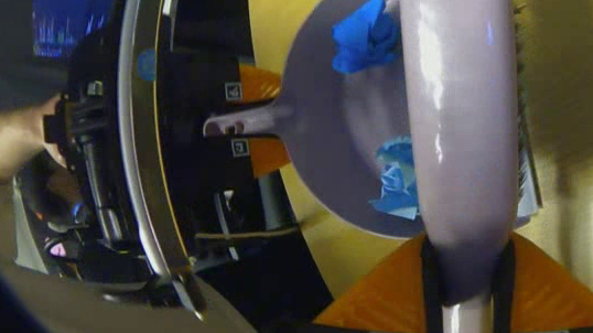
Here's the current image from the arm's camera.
Relative to the camera, the lilac broom located at (455,78) sits at a depth of nine centimetres.
The spot at (487,54) is at a depth of eight centimetres.
From the lens, the spot at (474,120) is about nine centimetres away.
Of the spot at (457,312) and the spot at (563,297), the one farther from the camera is the spot at (457,312).
The camera sees the spot at (514,200) at a depth of ten centimetres.
distance from the spot at (379,308) to the spot at (487,54) is roughly nine centimetres
The depth of the spot at (475,43) is eight centimetres.
Along the camera's viewing axis, the spot at (379,308) is ten centimetres out.
